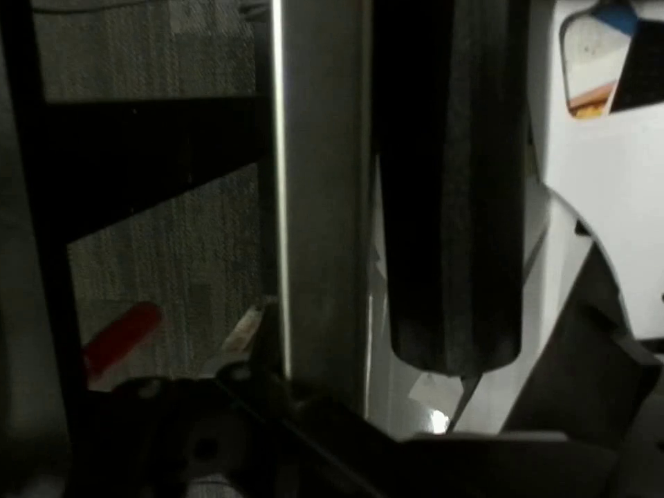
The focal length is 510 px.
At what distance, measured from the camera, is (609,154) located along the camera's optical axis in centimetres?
14.8

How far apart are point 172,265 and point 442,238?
916 millimetres

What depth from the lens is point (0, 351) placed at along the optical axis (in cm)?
17.5

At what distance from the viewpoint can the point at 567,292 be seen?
155 millimetres

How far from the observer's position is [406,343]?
0.15 m

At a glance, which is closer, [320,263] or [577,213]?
[320,263]

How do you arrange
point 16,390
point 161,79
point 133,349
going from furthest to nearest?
point 161,79 > point 133,349 > point 16,390

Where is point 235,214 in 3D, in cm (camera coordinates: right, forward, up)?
(-17.6, 92.7, 6.4)

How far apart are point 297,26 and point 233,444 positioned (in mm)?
90

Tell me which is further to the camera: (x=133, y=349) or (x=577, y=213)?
(x=133, y=349)

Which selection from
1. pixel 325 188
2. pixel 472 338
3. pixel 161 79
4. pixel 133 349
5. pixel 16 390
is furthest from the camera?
pixel 161 79

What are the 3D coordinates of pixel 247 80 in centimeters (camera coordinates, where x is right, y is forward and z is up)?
(-14.6, 88.7, 29.3)

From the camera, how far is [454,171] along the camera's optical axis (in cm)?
12.8

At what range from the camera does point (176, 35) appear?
88.3 centimetres

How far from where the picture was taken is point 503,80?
0.415 ft

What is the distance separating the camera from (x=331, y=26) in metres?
0.10

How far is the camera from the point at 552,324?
0.552 ft

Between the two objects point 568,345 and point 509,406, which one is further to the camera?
point 509,406

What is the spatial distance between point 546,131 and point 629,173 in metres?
0.03

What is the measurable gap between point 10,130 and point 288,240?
0.320 feet

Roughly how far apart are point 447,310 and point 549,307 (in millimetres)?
44

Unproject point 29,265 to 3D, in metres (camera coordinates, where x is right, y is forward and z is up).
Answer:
(-0.096, 0.162, -0.005)

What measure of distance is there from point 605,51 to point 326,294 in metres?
0.11
